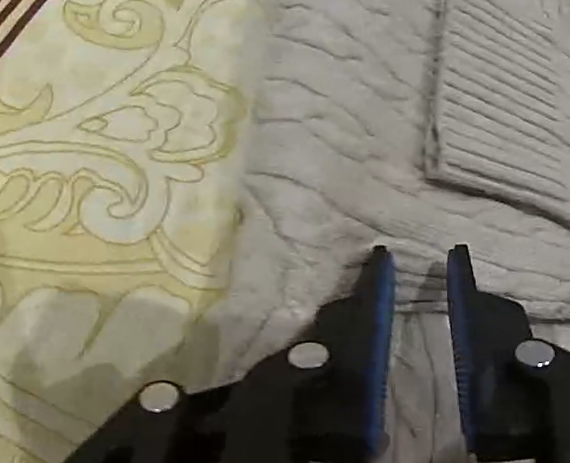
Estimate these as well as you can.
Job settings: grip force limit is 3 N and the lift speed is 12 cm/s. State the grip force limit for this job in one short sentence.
The grip force limit is 3 N.

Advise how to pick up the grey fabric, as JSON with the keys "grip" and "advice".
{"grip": "gentle pinch", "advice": "Pinch a raised fold and lift slowly so the fabric does not snag or stretch."}

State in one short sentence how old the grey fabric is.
I can't tell the grey fabric's age from the photo.

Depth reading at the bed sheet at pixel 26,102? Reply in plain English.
I'd estimate 115 mm.

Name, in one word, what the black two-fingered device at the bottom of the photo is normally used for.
Gripping

